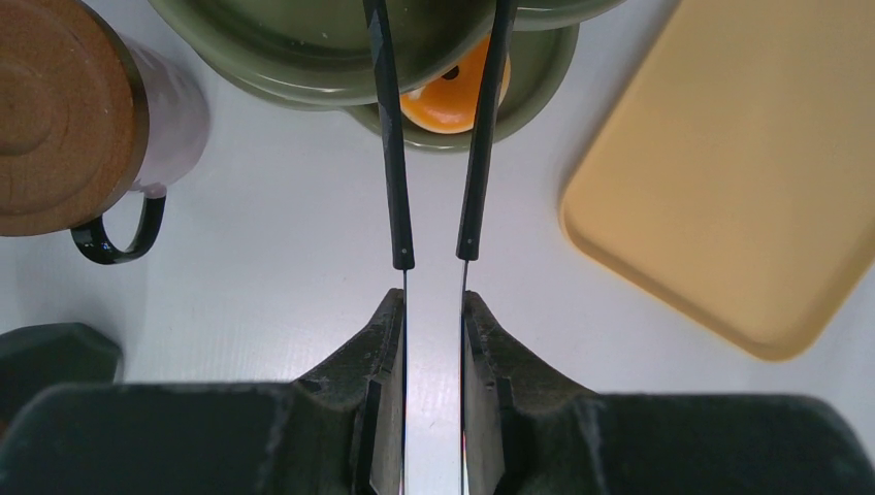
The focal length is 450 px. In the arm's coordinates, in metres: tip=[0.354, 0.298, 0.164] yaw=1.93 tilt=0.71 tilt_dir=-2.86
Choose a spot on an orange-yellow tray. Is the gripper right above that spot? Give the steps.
Orange-yellow tray: pixel (718, 201)
Spot straight below the gripper: (422, 230)
Error right in the image ≈ 0.207 m
Error up in the image ≈ 0.019 m
Image right, in the arm's axes = (cos(yaw), sin(yaw)) = (cos(1.93), sin(1.93)) = (-0.352, 0.936)
Image up, in the arm's axes = (-sin(yaw), cos(yaw)) = (-0.936, -0.352)
Move = error right * image right + error up * image up = 0.207 * (-0.352, 0.936) + 0.019 * (-0.936, -0.352) = (-0.091, 0.187) m
Goal = tip + move = (0.354, 0.298) + (-0.091, 0.187) = (0.263, 0.485) m
Length of the move = sqrt((-0.091)^2 + 0.187^2) = 0.208 m
Lined up (within 0.02 m)? 0.208 >= 0.02, so no
